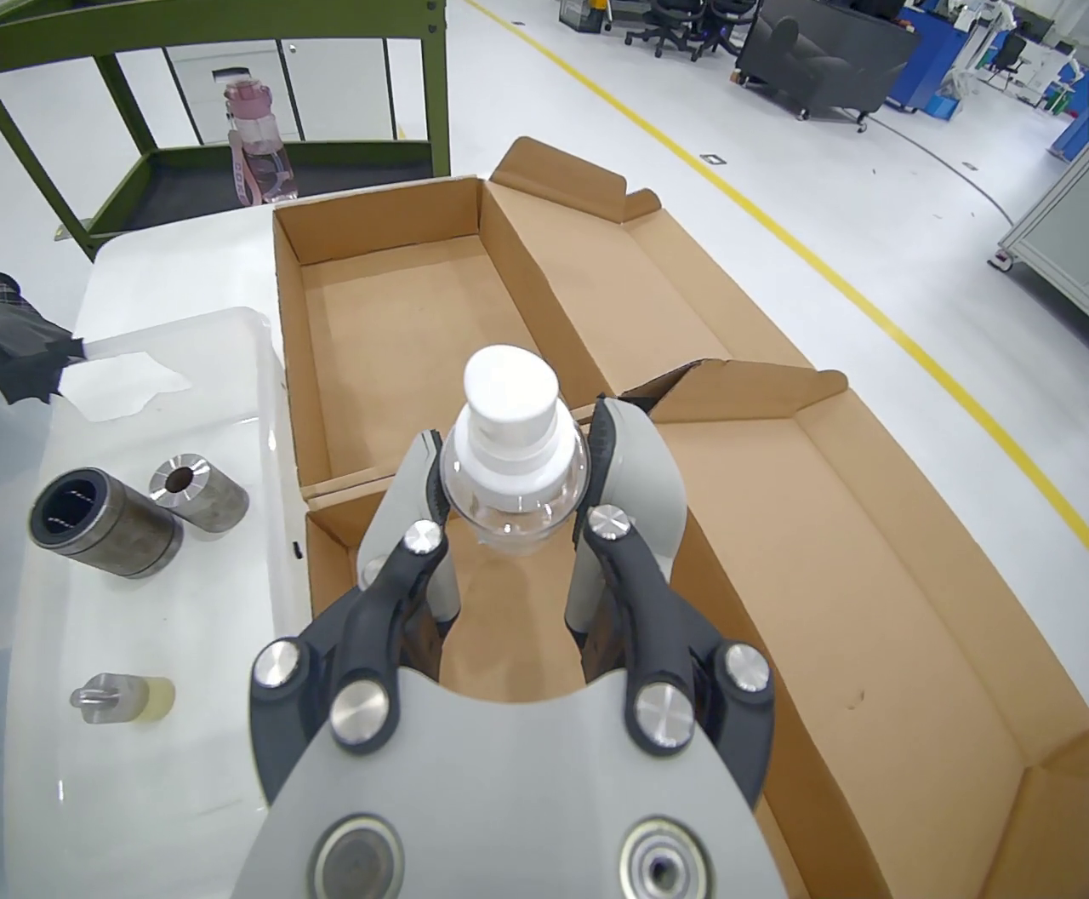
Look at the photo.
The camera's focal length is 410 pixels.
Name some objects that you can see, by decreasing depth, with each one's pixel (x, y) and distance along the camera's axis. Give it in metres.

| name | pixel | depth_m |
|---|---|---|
| gray metal cabinet | [328, 88] | 1.425 |
| pink water bottle | [264, 172] | 0.761 |
| metal cylinder | [188, 485] | 0.263 |
| metal cylinder | [88, 516] | 0.217 |
| open cardboard box | [930, 741] | 0.209 |

